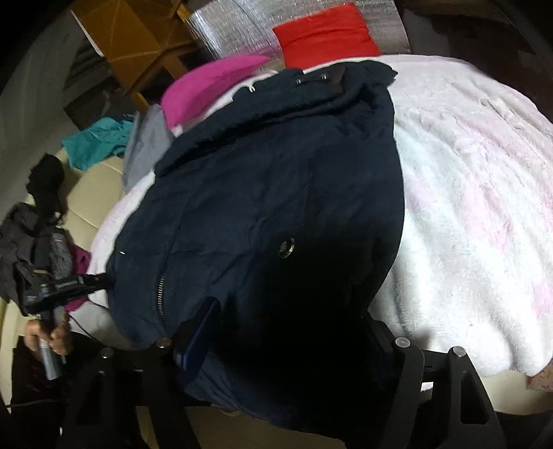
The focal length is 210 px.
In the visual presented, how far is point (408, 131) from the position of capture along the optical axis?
0.149 metres

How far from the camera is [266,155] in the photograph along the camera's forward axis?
195 millimetres

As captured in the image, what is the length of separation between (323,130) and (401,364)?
0.190 meters

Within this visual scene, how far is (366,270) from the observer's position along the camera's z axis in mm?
111

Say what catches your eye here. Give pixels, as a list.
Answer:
- teal cloth (93, 141)

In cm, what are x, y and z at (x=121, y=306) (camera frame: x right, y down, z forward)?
(-22.4, 9.0, 22.8)

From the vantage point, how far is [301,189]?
0.150m

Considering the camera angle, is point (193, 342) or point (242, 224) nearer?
point (193, 342)

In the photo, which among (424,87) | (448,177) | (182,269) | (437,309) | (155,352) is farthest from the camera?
(424,87)

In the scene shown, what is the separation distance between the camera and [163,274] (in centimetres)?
18.8

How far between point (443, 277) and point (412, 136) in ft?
0.418

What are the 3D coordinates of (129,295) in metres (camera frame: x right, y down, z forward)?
(-0.195, 0.067, 0.219)

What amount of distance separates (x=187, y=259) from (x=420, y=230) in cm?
18.2

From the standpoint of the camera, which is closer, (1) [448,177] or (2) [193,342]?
(2) [193,342]

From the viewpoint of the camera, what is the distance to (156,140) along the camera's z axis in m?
0.655

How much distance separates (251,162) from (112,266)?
294 mm

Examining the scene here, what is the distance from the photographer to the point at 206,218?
188 millimetres

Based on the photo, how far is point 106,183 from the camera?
0.618m
